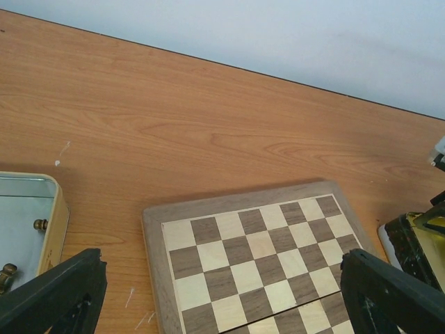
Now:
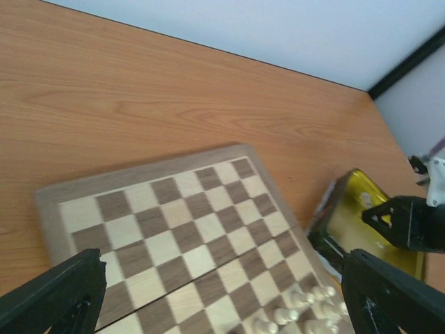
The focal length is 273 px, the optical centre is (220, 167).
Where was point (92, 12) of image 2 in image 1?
[195, 55]
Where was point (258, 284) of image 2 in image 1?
[340, 332]
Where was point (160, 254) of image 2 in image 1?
[243, 282]
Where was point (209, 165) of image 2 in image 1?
[294, 200]
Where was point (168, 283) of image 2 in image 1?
[250, 313]
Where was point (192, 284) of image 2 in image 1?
[273, 318]
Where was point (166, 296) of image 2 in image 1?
[248, 326]
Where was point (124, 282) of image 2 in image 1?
[210, 305]
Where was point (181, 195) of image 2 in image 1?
[266, 228]
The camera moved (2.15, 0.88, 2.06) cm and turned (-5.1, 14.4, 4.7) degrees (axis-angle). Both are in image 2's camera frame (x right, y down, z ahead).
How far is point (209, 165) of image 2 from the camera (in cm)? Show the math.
In image 1: (294, 200)
Lens distortion: small
Without the rotation = (294, 200) rotated by (5.1, -14.4, -4.7) degrees = (225, 172)
Disparity in x = 225 - 209 = 16 px
Pixels from centre = 225 - 220 = 5 px
Depth = (focal length * move right - pixels from centre * move ahead) / disparity = (273 * 2.15 - 5 * 2.06) / 16 = (586.95 - 10.3) / 16 = 576.65 / 16 = 36.0 cm
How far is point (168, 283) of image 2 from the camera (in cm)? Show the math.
In image 1: (250, 313)
Lens distortion: small
Without the rotation = (250, 313) rotated by (5.1, -14.4, -4.7) degrees = (192, 283)
Disparity in x = 192 - 168 = 24 px
Pixels from centre = 192 - 220 = -28 px
Depth = (focal length * move right - pixels from centre * move ahead) / disparity = (273 * 2.15 - (-28) * 2.06) / 24 = (586.95 - (-57.68)) / 24 = 644.63 / 24 = 26.9 cm
